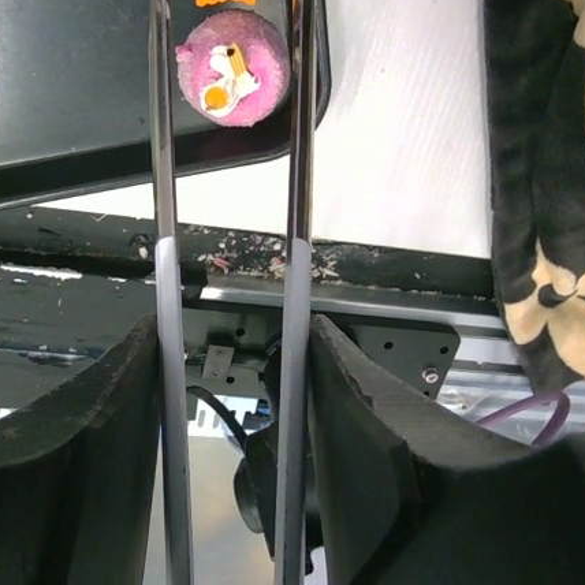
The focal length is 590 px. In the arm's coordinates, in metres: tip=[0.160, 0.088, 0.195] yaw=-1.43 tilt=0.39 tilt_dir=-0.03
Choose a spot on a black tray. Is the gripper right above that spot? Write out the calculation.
Black tray: pixel (19, 0)
Going straight down, the gripper lands at: (211, 120)
Gap right in the image: about -0.091 m
Gap up in the image: about 0.059 m
Image right, in the arm's axes = (cos(yaw), sin(yaw)) = (cos(-1.43), sin(-1.43)) = (0.140, -0.990)
Image up, in the arm's axes = (-sin(yaw), cos(yaw)) = (0.990, 0.140)
Move = gap right * image right + gap up * image up = -0.091 * (0.140, -0.990) + 0.059 * (0.990, 0.140) = (0.046, 0.098) m
Target = tip + move = (0.160, 0.088) + (0.046, 0.098) = (0.206, 0.186) m
Length of the move = sqrt(0.046^2 + 0.098^2) = 0.108 m
Lined up (within 0.02 m)? 0.108 >= 0.02, so no
